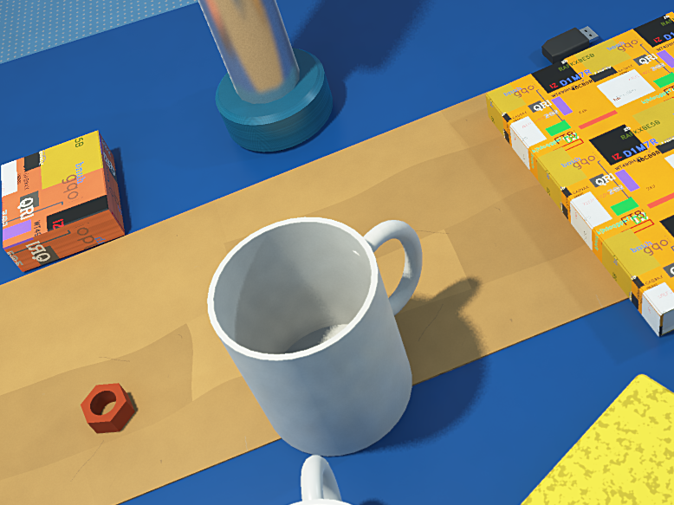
**I want the depth gap: how far behind the mug at column 305, row 307 is the box at column 60, row 202?
1) 214mm
2) 107mm
3) 151mm**
2

**Say the depth of the nut at column 100, row 401.
1) 554mm
2) 379mm**
1

**How far is the plug at column 568, row 43 from where the picture was taken?
1) 652mm
2) 1310mm**
1

**i need the depth for the point at column 471, row 35
1) 697mm
2) 275mm
3) 438mm
4) 1109mm**
1

**what is distance of the point at column 264, row 372 to the camera
1) 256mm
2) 439mm
3) 149mm**
2

**Find the depth of the point at column 160, row 102.
1) 404mm
2) 735mm
3) 2425mm
4) 1335mm**
2

**Find which of the point at column 139, row 372 and the point at column 524, row 494 lies farther from the camera.
1) the point at column 524, row 494
2) the point at column 139, row 372**
2

